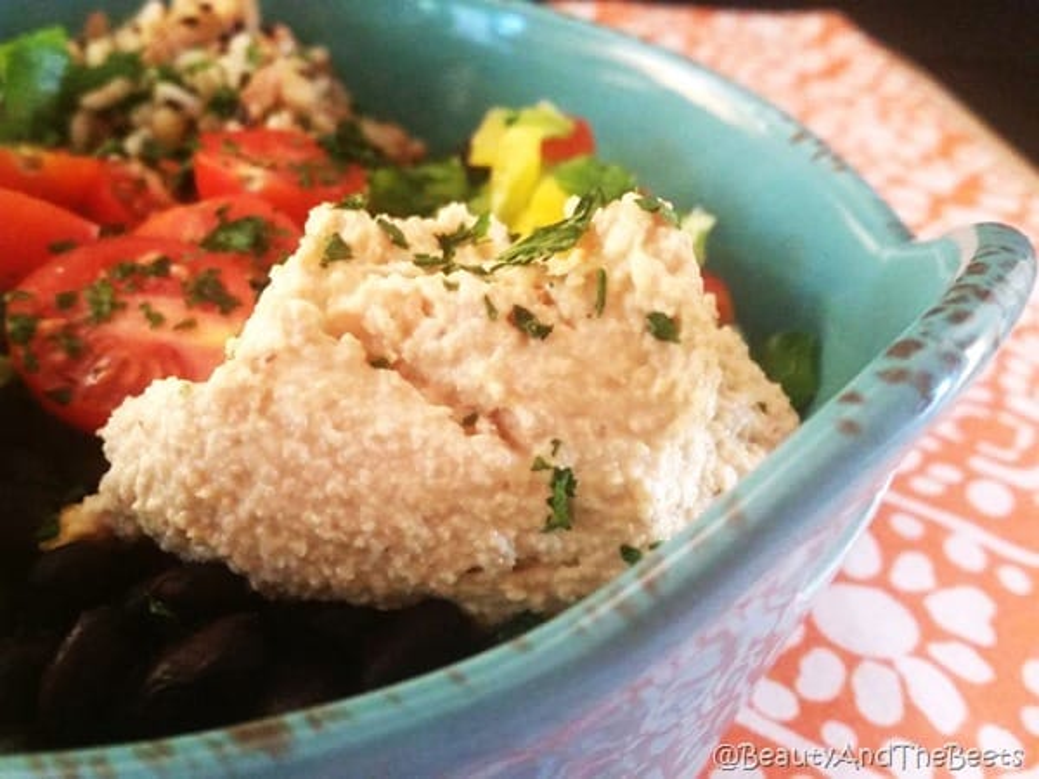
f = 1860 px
(1) hey which is further back, the red tomato wedge near [272, 170] or the cashew cheese scoop
Solution: It would be the red tomato wedge.
(2) Looking at this picture, how long is the cashew cheese scoop?
Solution: Looks like 0.060 m.
